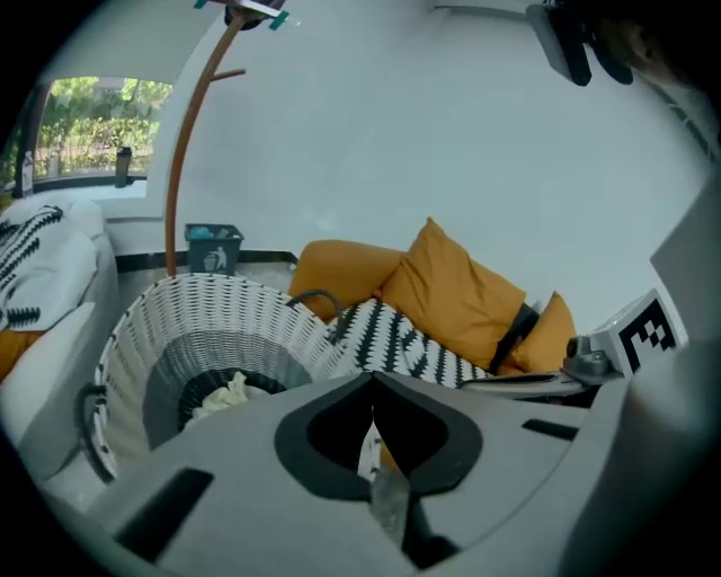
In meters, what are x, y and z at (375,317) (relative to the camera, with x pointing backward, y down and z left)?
(-0.474, 0.085, -0.030)

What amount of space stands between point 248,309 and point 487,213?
3.148 feet

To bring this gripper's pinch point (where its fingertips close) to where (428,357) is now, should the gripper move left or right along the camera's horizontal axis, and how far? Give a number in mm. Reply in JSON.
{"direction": "right", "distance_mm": 164}

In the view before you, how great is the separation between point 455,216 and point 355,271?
0.637m

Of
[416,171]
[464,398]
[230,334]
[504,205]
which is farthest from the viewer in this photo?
[416,171]

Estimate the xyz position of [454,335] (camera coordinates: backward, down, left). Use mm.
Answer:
(-489, 152, -281)

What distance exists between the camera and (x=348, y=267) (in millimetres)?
374

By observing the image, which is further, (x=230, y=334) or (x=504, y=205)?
(x=504, y=205)

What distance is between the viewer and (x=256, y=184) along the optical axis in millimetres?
777

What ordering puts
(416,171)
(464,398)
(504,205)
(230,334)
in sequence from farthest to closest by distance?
1. (416,171)
2. (504,205)
3. (230,334)
4. (464,398)

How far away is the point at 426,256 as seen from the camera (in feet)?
1.792

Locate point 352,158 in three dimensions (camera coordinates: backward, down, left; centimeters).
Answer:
(-94.2, -82.8, 8.3)

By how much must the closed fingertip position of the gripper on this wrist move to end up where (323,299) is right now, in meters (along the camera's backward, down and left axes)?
(-0.247, -0.027, 0.096)

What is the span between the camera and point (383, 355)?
372mm

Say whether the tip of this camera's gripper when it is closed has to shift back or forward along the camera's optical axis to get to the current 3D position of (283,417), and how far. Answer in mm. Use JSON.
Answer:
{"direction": "back", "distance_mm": 54}

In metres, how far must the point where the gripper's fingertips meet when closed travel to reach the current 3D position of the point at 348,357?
0.190

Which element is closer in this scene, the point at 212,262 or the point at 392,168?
the point at 212,262

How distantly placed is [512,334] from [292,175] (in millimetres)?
1398

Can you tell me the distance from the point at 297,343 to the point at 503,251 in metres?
0.869

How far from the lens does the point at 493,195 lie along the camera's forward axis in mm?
619

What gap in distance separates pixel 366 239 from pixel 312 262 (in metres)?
0.709

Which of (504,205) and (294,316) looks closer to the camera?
(294,316)

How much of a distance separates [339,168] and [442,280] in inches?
39.12

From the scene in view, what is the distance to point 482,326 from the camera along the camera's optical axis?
19.42 inches

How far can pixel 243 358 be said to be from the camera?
36.8 centimetres

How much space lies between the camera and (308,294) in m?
0.317

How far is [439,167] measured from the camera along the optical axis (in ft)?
2.360
